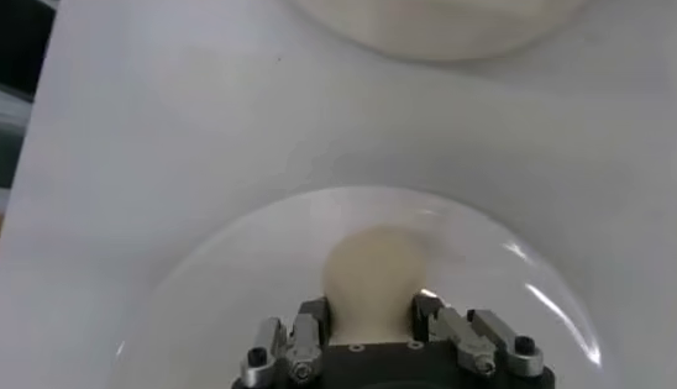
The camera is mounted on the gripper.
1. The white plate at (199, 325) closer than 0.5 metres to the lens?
yes
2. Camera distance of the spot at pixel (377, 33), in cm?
approx. 29.2 centimetres
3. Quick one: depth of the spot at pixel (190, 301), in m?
approx. 0.247 metres
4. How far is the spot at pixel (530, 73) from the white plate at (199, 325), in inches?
approx. 11.4 inches
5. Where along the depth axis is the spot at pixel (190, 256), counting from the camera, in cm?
approx. 24.8 centimetres
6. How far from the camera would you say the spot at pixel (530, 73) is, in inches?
approx. 11.9 inches
